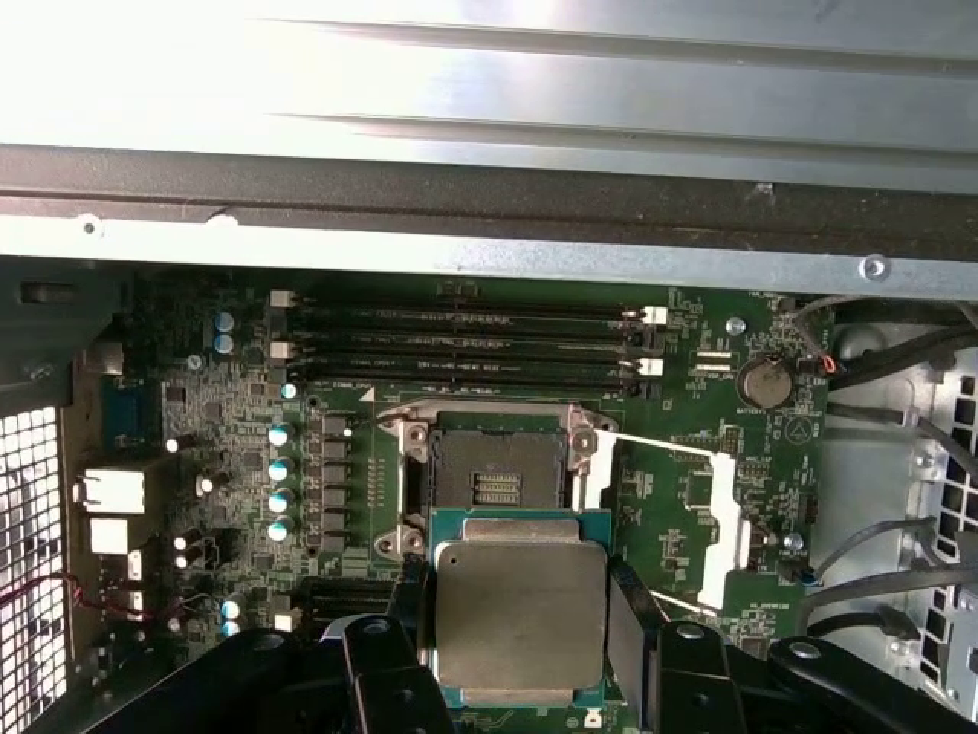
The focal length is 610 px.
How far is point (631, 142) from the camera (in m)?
0.27
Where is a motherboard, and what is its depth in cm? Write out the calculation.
Position in the image: (338, 413)
Edge pixels: (178, 464), (818, 464)
Span in pixels = 818 - 178 = 640 px
Physical span: about 28.1 cm
Depth = focal length * physical span / span in pixels = 610 * 28.1 / 640 = 26.8 cm
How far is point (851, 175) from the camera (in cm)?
27.1
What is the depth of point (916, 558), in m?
0.28
